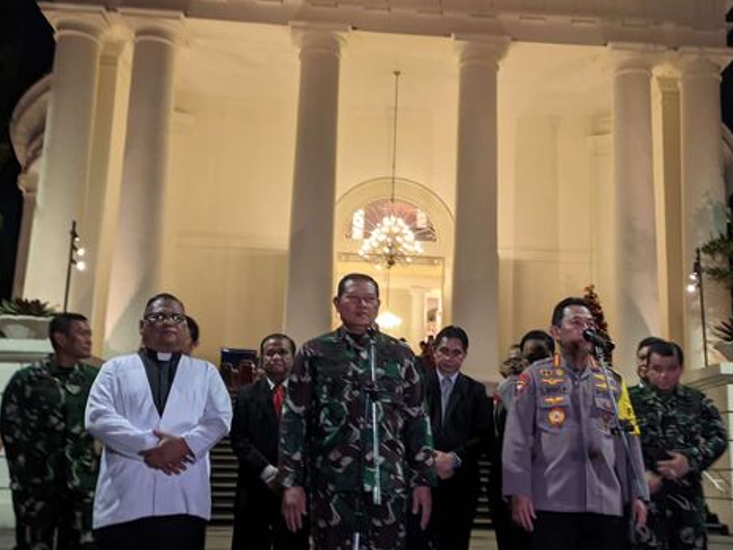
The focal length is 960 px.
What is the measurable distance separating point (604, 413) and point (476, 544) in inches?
358

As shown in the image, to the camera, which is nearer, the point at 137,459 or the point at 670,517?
the point at 137,459

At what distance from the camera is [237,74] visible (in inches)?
1031

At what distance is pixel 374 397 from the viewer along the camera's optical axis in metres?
4.82

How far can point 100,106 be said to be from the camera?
23.3m

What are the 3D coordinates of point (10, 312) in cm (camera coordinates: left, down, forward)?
(613, 66, 1722)

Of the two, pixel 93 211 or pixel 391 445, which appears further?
pixel 93 211

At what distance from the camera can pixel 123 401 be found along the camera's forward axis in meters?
4.83

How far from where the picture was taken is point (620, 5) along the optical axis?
2266cm

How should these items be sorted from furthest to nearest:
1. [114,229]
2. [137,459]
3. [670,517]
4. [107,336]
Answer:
1. [114,229]
2. [107,336]
3. [670,517]
4. [137,459]

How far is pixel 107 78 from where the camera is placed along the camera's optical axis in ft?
76.8

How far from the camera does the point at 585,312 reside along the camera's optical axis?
505 centimetres

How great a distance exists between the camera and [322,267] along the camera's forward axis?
21.1m

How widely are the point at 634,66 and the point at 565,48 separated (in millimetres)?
1744

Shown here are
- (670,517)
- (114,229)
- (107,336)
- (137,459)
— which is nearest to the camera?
(137,459)

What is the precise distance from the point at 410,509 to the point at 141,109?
17.8m

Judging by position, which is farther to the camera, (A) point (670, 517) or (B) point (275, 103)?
(B) point (275, 103)

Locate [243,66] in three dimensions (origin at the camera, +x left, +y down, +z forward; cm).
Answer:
(318, -542, 2557)

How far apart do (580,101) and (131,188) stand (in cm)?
1287

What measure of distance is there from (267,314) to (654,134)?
38.2ft

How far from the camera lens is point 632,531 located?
4.83m

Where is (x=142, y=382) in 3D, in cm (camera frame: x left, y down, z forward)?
(111, 54, 489)

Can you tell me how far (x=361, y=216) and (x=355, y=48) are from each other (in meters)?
5.74
